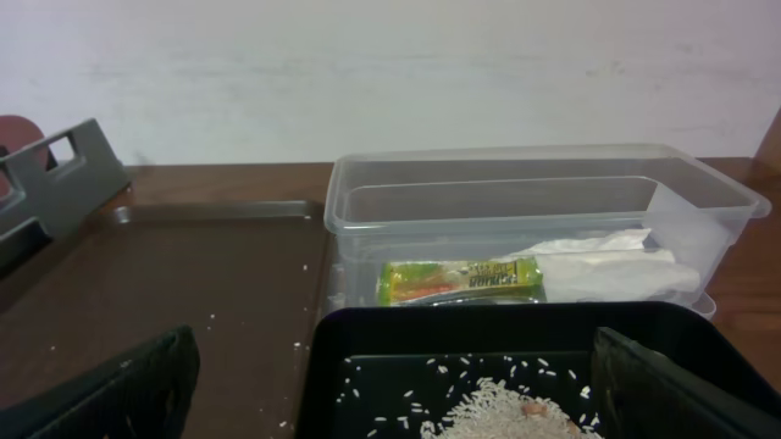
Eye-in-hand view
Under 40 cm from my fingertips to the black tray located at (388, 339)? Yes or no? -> yes
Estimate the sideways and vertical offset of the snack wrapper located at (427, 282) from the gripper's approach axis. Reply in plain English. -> Shift 3.2 cm to the right and 11.1 cm down.
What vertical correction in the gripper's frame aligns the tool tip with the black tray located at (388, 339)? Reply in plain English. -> The gripper's vertical error to the black tray located at (388, 339), expressed in its own frame, is 13.1 cm down.
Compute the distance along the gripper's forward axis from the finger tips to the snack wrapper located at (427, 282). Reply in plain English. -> 20.1 cm from the fingertips.
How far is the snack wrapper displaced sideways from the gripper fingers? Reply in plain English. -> Roughly 3.2 cm to the right.
